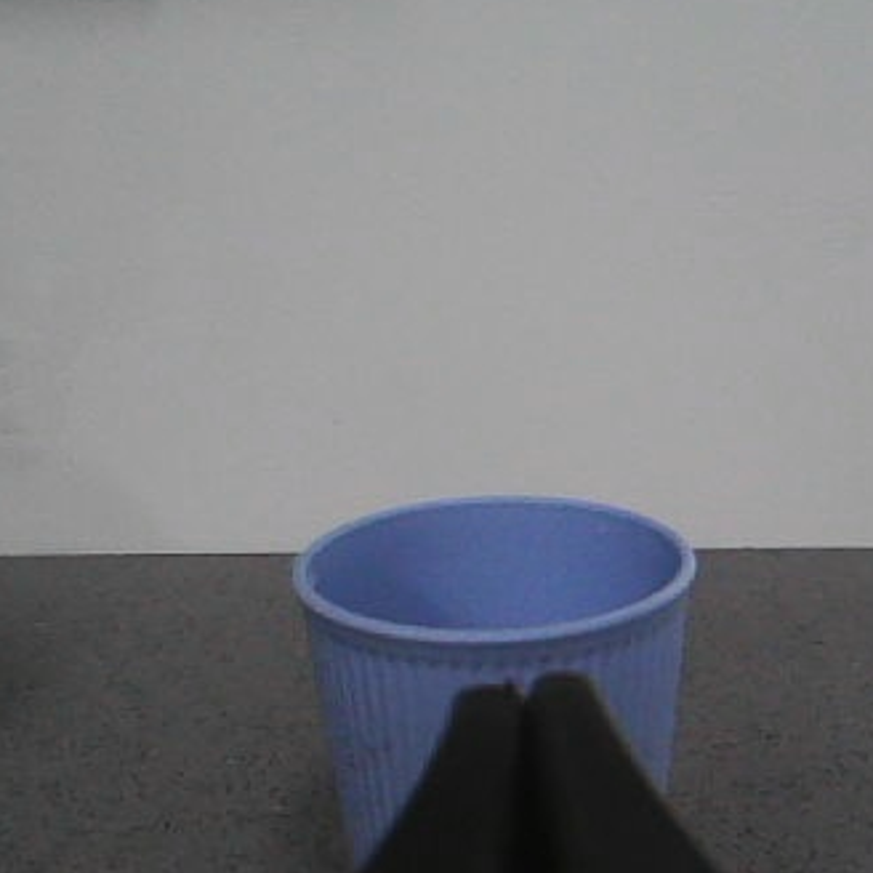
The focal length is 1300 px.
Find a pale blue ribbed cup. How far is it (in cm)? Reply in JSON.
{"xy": [437, 597], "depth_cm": 31.0}
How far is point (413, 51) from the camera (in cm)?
54.2
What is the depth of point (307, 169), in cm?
55.5
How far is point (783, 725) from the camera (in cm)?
42.4
